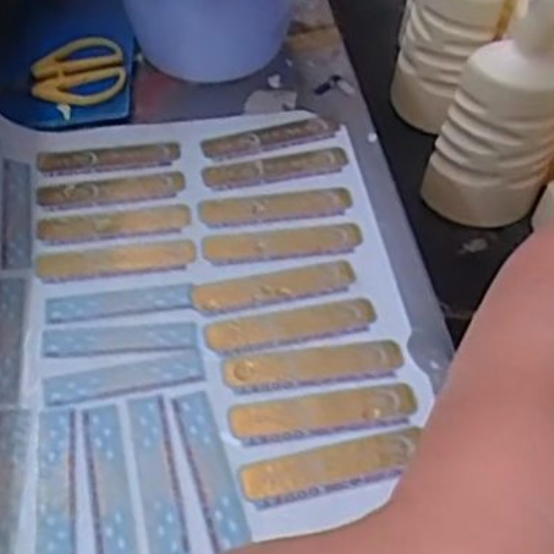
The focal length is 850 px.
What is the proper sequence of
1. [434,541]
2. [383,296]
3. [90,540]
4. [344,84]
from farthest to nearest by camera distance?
[344,84] > [383,296] > [90,540] > [434,541]

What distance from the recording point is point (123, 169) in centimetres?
54.1

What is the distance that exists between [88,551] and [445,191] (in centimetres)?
58.0

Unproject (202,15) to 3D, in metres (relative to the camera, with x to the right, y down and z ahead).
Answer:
(-0.048, -0.171, 0.548)

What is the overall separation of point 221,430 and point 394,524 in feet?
0.68

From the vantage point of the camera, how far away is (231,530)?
0.40m

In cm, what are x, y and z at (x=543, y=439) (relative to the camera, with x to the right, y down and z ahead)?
(7.4, 4.5, 25.2)

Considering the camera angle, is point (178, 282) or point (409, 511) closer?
point (409, 511)

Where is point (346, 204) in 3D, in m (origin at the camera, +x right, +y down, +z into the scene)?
(0.042, -0.045, 0.527)

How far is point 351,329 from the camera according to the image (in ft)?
1.54

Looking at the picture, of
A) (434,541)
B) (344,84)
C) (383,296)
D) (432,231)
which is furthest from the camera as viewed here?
(432,231)

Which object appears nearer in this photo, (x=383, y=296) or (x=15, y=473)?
(x=15, y=473)

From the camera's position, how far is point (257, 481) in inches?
16.30

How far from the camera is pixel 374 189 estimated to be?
0.54 metres

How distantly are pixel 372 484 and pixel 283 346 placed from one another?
86mm

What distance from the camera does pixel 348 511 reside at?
1.350 ft

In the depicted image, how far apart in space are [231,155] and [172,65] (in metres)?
0.11

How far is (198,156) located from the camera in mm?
551

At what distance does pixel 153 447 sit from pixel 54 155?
22.6 cm

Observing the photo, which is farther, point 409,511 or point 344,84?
point 344,84

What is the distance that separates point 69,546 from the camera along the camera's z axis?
389 millimetres

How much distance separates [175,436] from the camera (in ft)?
1.39
